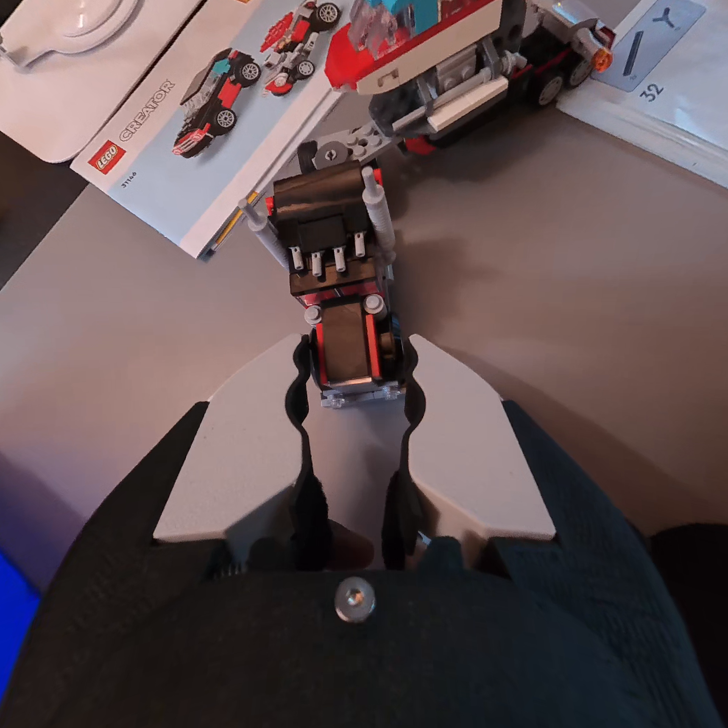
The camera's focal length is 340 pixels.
(1) Is the spot at pixel <711, 594> farther from the camera than the closed booklet @ <198, 112>? Reply YES or NO.
Solution: NO
(2) Between the trailer @ <502, 76> and the closed booklet @ <198, 112>, how far is it (m)?
Solution: 0.183
(3) How far back from the lens is the trailer @ <502, 76> (m)?
Solution: 0.135
